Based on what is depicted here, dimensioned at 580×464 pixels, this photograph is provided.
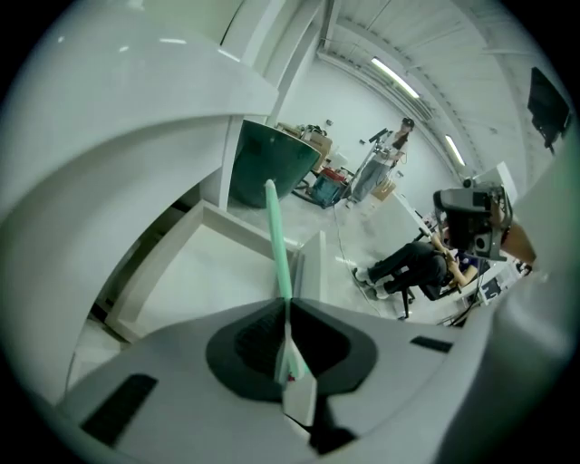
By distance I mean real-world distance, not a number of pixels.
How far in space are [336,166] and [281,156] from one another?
2.983 meters

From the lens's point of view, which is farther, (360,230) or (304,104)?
(304,104)

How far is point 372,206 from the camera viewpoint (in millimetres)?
2702

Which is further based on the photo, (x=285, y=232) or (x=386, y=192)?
(x=386, y=192)

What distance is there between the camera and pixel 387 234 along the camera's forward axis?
1671 millimetres

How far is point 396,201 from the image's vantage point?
176.1 centimetres

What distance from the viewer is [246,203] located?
1.076m

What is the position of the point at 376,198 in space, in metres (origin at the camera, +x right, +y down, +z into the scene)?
(2.408, -0.935, 3.366)

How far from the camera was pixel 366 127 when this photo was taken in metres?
2.772

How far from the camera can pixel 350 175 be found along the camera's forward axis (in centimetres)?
345.1

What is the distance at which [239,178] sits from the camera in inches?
33.04

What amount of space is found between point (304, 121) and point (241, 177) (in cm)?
314.3

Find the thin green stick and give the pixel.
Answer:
(274, 236)

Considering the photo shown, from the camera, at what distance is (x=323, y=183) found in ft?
5.007

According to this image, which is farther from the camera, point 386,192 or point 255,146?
point 386,192

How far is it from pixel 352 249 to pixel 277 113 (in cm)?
245.6

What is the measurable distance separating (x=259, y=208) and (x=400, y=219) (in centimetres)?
181.3

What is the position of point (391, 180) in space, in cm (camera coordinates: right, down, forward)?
(272.3, -137.0, 306.0)
